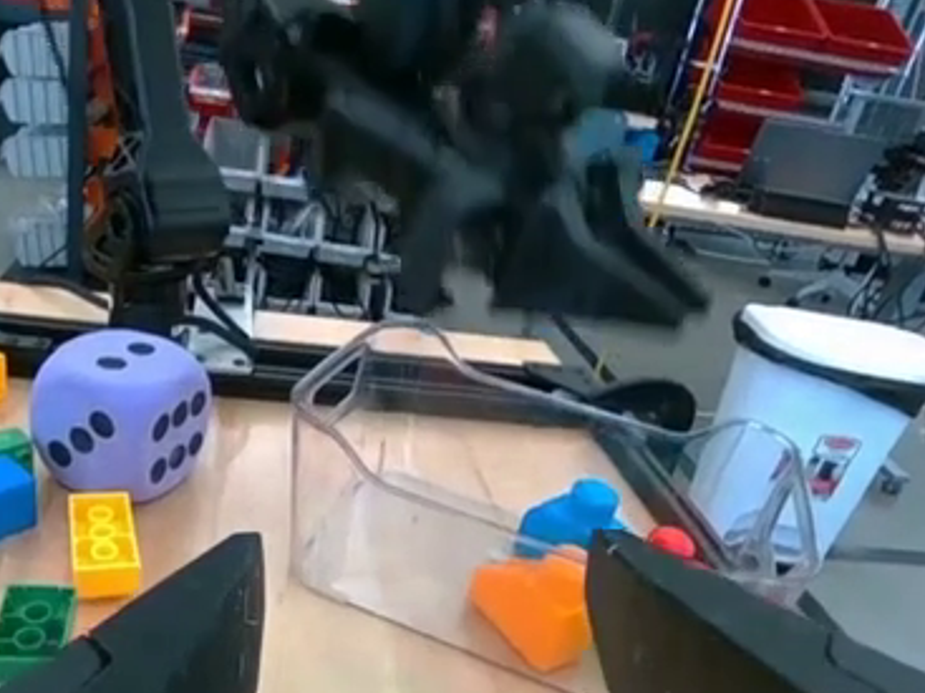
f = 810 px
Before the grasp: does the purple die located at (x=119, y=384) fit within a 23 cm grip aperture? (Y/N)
Y
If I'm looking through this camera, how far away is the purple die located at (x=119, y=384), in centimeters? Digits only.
44.8
